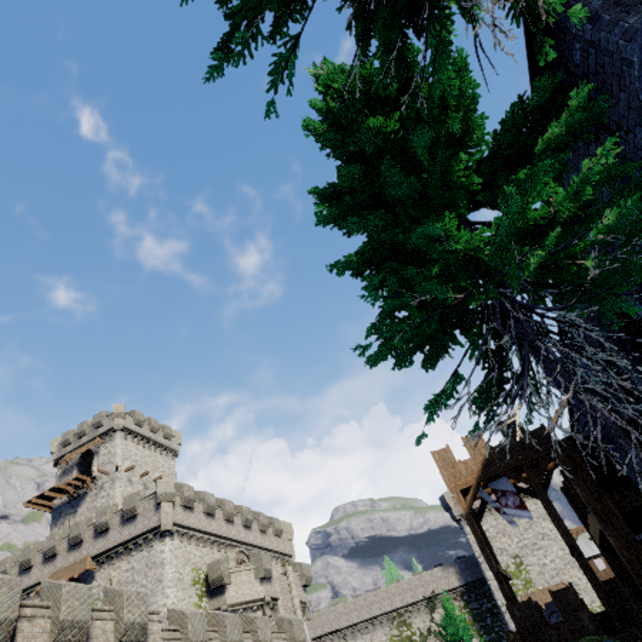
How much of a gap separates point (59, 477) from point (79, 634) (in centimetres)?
4204

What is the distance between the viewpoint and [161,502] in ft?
115

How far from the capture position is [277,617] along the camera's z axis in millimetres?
28549

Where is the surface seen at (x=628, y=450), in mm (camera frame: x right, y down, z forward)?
(3946, 1686, 6224)

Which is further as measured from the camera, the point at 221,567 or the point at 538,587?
the point at 538,587

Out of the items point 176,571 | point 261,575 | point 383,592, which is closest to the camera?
point 176,571

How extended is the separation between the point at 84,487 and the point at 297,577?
82.2 feet

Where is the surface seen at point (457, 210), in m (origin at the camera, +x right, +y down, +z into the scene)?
(2.31, -1.90, 8.14)

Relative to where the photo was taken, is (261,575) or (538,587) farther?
(538,587)

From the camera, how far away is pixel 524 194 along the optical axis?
5.85m

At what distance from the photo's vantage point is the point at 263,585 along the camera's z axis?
35.4 metres

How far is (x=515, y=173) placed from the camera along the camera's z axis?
788 centimetres

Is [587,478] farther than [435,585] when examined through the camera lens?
No

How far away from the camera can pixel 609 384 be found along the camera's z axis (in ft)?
47.8

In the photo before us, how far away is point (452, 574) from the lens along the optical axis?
55313mm

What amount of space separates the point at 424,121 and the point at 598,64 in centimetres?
293

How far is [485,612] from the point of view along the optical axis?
52.5 m

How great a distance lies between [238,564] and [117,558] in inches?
409

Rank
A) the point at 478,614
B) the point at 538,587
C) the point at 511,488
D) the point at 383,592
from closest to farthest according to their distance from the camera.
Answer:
the point at 511,488
the point at 538,587
the point at 478,614
the point at 383,592

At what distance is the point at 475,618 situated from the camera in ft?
173

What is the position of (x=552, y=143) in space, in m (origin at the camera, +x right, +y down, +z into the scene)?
(3.36, -2.60, 7.06)

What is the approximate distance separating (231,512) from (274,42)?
137ft

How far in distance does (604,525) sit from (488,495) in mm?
18912
